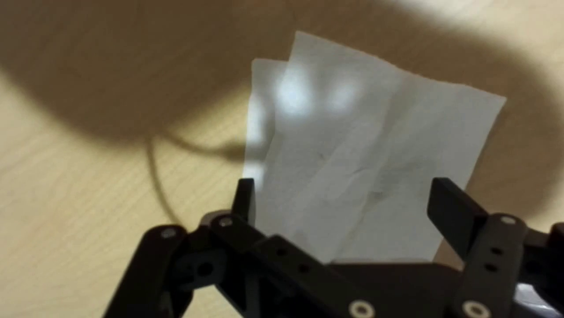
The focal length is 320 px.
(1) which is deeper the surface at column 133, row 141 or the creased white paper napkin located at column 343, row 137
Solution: surface at column 133, row 141
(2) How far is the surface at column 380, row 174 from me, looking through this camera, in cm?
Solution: 20.5
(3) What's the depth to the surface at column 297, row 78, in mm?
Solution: 198
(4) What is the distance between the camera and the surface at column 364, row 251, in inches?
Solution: 8.7
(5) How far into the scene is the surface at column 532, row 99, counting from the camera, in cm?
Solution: 17.7
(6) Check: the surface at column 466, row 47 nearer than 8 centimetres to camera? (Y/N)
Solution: N
